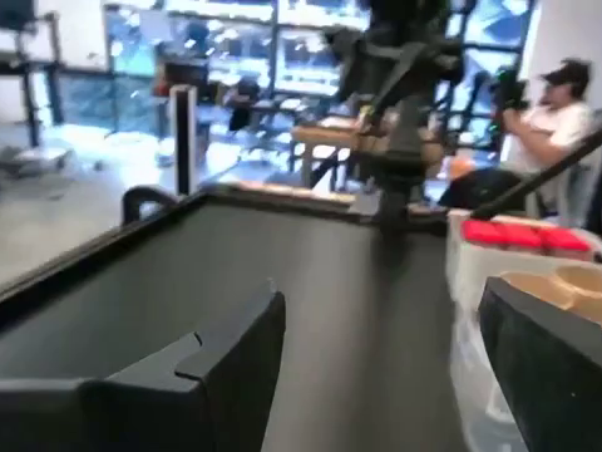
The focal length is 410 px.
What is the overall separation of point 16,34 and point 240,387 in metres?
4.549

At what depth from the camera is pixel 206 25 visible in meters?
3.674

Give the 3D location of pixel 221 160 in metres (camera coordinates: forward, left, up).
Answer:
(3.494, 0.654, 0.550)

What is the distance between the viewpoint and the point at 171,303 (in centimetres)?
39.6

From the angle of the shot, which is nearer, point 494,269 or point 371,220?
point 494,269

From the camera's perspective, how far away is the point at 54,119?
13.498ft

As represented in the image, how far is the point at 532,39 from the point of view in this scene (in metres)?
3.168

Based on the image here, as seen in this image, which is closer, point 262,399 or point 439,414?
point 262,399

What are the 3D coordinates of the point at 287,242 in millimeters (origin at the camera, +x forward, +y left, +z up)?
(535, 16, -22)

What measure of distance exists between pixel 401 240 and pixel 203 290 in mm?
284

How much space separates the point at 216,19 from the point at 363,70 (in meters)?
3.664

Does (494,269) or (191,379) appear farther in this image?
(494,269)

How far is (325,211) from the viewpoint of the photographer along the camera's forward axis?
655 mm

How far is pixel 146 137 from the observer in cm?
410.5

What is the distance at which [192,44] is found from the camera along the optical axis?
3750 mm

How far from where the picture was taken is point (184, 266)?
46.4cm

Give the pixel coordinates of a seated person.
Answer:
(554, 119)

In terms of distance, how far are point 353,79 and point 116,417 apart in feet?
1.546
